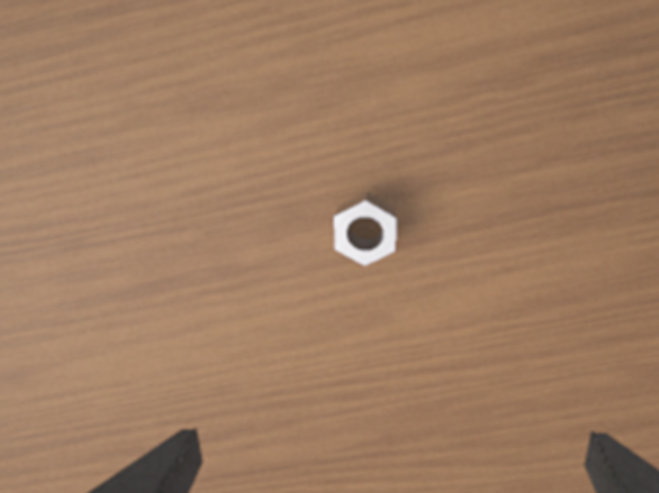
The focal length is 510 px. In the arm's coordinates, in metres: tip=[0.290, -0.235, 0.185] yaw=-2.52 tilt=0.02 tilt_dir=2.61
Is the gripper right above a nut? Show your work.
Nut: at (364, 245)
Going straight down, the gripper lands at: (393, 251)
Error right in the picture ≈ -0.014 m
Error up in the picture ≈ 0.000 m
Picture right, in the arm's axes = (cos(yaw), sin(yaw)) = (cos(-2.52), sin(-2.52)) = (-0.813, -0.582)
Picture up, in the arm's axes = (-sin(yaw), cos(yaw)) = (0.582, -0.813)
Move = error right × picture right + error up × picture up = -0.014 × (-0.813, -0.582) + 0.000 × (0.582, -0.813) = (0.011, 0.008) m
Goal = tip + move = (0.290, -0.235) + (0.011, 0.008) = (0.301, -0.227) m
Distance to move = √(0.011² + 0.008²) = 0.014 m
Lined up (within 0.02 m)? 0.014 < 0.02, so yes
